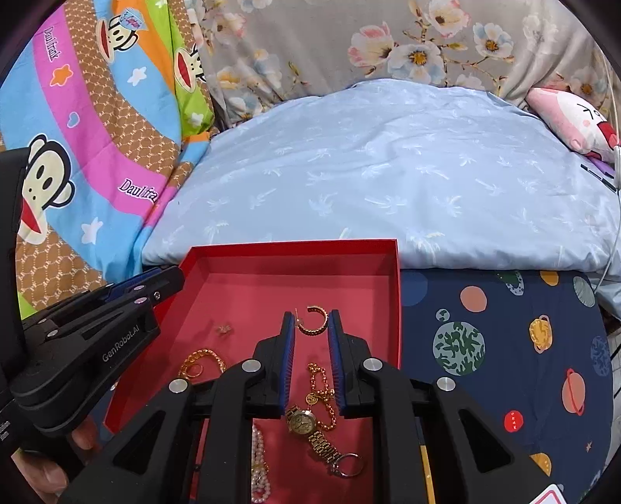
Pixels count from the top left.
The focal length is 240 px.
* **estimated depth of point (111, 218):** 34.9 cm
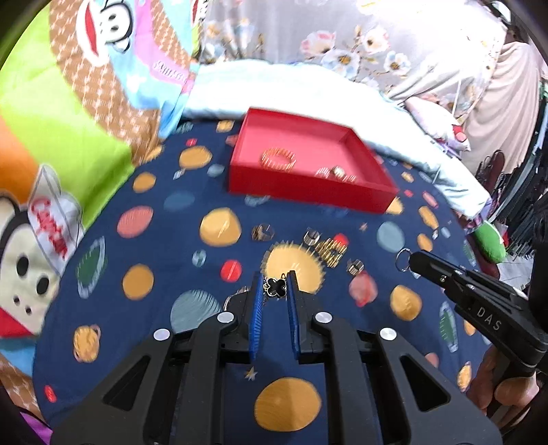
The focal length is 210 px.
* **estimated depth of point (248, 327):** 7.6 cm
